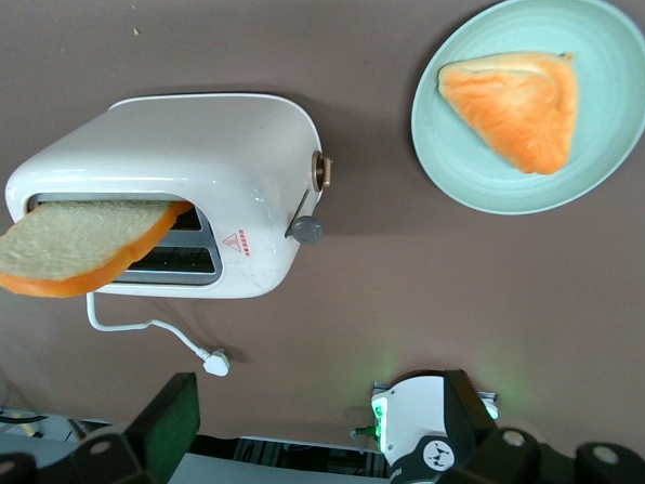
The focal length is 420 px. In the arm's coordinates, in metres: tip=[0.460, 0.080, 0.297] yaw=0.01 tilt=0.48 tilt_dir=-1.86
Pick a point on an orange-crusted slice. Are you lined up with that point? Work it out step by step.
Orange-crusted slice: at (68, 248)
Going straight down, the gripper lands at: (386, 107)
Offset right in the image ≈ -0.194 m
Offset up in the image ≈ -0.030 m
Image right, in the arm's axes = (cos(yaw), sin(yaw)) = (cos(0.01), sin(0.01)) = (1.000, 0.010)
Image up, in the arm's axes = (-sin(yaw), cos(yaw)) = (-0.010, 1.000)
Move = offset right × image right + offset up × image up = -0.194 × (1.000, 0.010) + (-0.030) × (-0.010, 1.000) = (-0.194, -0.032) m
Target = tip + move = (0.460, 0.080) + (-0.194, -0.032) = (0.266, 0.048) m
Distance to move = √((-0.194)² + (-0.032)²) = 0.197 m
Lined up (within 0.02 m)? 0.197 ≥ 0.02, so no
